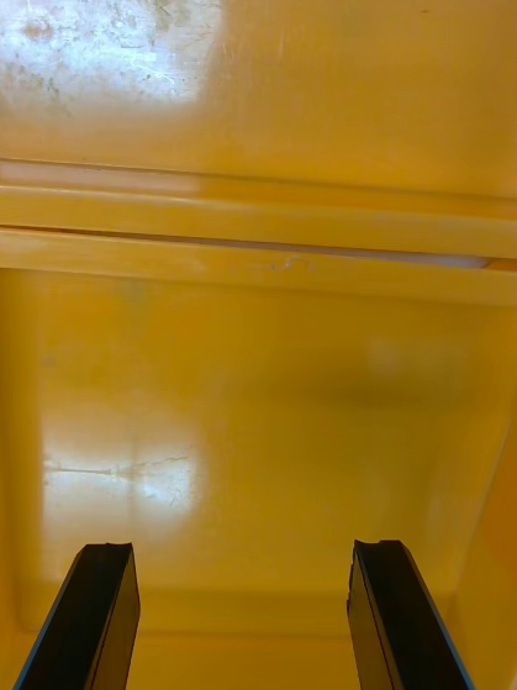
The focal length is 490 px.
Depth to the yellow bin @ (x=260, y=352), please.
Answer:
268 mm
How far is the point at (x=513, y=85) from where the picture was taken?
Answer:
225 mm
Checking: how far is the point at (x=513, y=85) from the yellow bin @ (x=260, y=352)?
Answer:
179 mm
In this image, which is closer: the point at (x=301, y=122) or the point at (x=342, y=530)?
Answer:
The point at (x=301, y=122)
